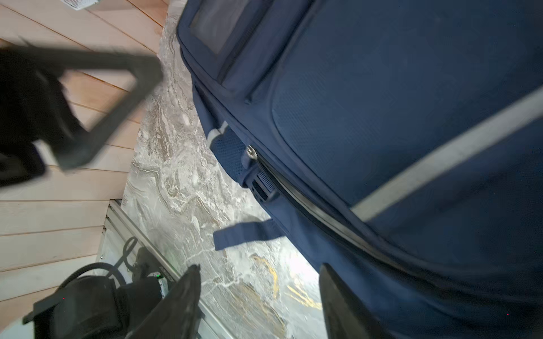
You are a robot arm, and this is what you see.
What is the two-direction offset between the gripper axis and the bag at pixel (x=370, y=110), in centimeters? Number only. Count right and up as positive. 6.5, 6.6
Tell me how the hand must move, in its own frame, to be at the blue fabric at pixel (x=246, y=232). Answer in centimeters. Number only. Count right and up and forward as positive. -1.3, -9.0, 11.7
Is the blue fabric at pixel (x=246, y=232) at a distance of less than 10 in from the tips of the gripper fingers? Yes.
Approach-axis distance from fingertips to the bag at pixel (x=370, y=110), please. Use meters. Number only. 0.046
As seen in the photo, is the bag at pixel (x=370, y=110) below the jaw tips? No.
